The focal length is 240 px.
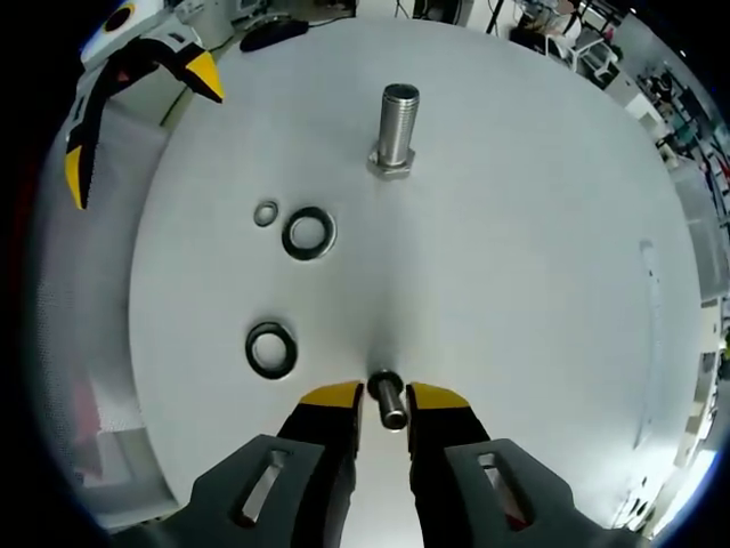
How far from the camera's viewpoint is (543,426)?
0.410 feet

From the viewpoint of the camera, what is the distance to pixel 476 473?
43 millimetres

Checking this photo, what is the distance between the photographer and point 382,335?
137 millimetres

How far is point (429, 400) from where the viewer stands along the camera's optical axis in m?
0.09

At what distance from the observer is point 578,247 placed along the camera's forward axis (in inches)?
6.11

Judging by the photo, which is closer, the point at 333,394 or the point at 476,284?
the point at 333,394

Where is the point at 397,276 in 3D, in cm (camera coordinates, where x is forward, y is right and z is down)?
(14.4, 1.4, -0.1)

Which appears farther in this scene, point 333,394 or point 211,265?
point 211,265

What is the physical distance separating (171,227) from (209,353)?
112mm

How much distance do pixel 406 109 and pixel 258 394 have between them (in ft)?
0.60

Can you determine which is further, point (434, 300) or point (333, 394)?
point (434, 300)

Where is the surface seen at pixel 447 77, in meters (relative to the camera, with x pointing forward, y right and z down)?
(0.191, 0.081, -0.224)

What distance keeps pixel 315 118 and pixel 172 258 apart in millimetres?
165

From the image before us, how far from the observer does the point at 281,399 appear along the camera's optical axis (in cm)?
12.7

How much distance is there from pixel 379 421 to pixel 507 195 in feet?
0.60

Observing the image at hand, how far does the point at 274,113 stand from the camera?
0.17 metres

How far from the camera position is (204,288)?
5.46 inches
